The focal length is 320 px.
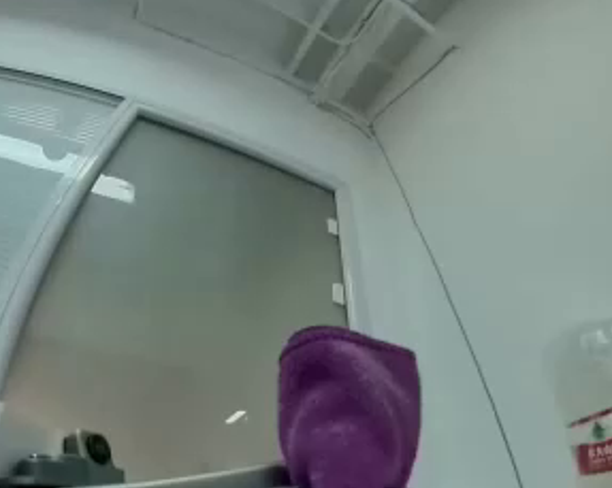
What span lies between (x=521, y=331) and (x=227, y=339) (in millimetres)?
818

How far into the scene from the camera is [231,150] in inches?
53.28

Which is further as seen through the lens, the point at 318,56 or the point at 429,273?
the point at 318,56

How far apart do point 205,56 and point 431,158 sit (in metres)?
1.39

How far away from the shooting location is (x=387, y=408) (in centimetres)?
10.1

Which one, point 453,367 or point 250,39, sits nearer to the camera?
point 453,367

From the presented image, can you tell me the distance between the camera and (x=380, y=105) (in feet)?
6.74

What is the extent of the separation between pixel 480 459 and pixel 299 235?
967 millimetres

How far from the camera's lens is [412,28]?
189.3 cm

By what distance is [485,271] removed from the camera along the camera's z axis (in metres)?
0.94

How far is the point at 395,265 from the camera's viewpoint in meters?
1.33

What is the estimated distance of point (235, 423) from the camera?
0.70 metres

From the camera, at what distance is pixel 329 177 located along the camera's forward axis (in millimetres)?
1516

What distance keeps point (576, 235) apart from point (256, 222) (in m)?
1.00

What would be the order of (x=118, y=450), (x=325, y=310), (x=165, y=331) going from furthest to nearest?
(x=325, y=310) > (x=165, y=331) > (x=118, y=450)

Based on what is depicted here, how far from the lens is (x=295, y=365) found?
11.7cm

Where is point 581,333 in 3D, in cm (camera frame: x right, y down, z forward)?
(47.7, 13.2, 42.5)

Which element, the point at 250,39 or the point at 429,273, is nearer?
the point at 429,273

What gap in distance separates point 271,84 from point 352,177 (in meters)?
0.82

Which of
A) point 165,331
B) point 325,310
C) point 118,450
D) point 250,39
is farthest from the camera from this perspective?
point 250,39

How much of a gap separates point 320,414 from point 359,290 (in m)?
1.06

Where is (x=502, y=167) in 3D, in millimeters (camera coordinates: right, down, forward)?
(675, -300, 1033)

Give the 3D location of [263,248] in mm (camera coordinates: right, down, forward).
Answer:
(-143, 12, 1099)
